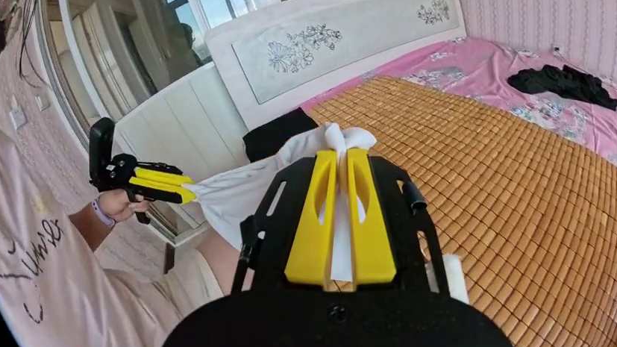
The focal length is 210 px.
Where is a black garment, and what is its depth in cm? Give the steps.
Pixel: (270, 138)
Endpoints: (245, 150), (311, 118)
Apparent size = sqrt((311 - 245)^2 + (150 - 118)^2) = 73 px
Real size ≈ 31.7 cm
Distance from the camera = focal length * real size / apparent size = 210 * 31.7 / 73 = 91.2 cm
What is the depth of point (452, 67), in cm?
108.8
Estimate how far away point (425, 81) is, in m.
1.019
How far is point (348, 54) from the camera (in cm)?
114.3
